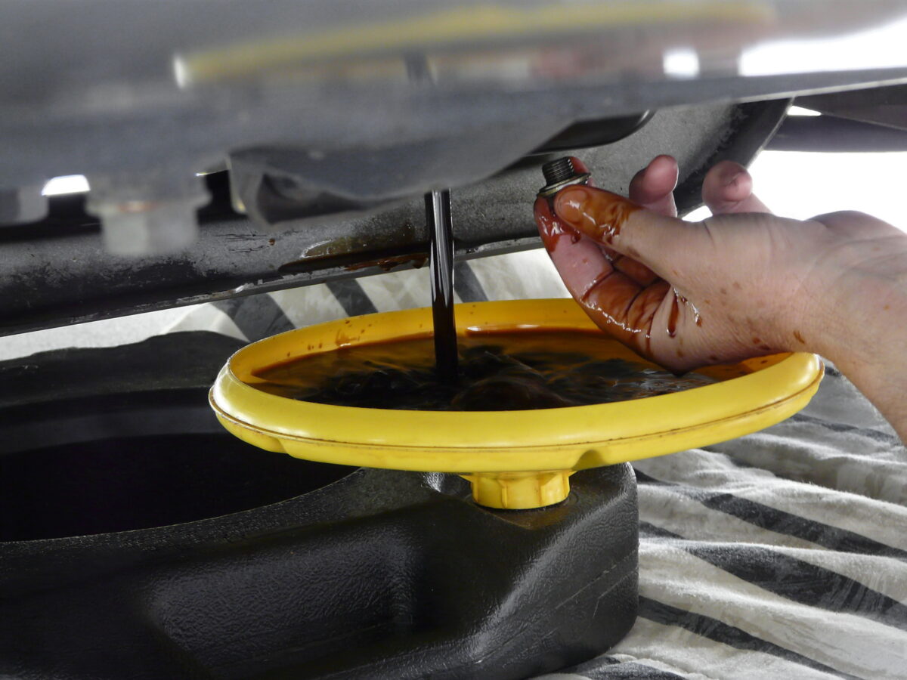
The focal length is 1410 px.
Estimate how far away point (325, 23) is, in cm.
35.9
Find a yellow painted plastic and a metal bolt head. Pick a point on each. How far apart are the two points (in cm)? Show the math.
Yellow painted plastic: pixel (499, 431), depth ≈ 50.2 cm
Metal bolt head: pixel (561, 176), depth ≈ 62.2 cm
Gap across the image ≈ 10.9 cm
Depth gap = 62.2 - 50.2 = 12.0 cm
Total distance = sqrt(gap across the image^2 + depth gap^2) = sqrt(10.9^2 + 12.0^2) = 16.2 cm
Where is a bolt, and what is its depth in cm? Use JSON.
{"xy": [147, 212], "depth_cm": 36.5}
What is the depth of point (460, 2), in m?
0.364
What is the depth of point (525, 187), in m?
0.759
